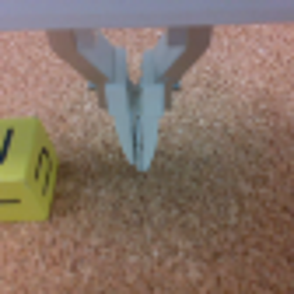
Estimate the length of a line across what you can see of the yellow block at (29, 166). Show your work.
Real span ≈ 4.6 cm
Opposite edges: (29, 117), (29, 218)
Span in pixels = 218 − 117 = 101 px
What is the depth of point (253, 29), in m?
0.254
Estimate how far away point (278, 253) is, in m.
0.156
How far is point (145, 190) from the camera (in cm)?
18.0
